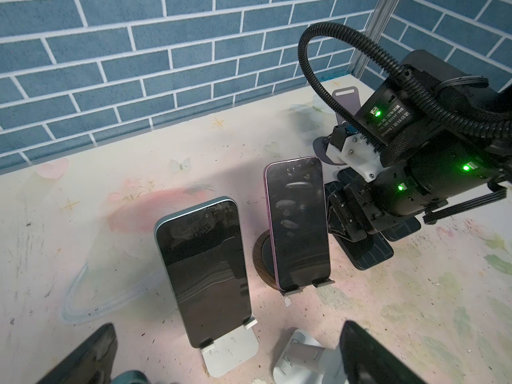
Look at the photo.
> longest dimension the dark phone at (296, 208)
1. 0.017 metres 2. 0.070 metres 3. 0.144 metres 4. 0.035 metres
3.
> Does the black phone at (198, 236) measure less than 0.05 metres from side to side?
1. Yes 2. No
2.
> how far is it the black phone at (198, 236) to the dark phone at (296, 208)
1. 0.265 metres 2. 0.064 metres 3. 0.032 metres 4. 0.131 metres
4.
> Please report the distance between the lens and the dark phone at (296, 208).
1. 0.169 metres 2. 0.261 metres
2.
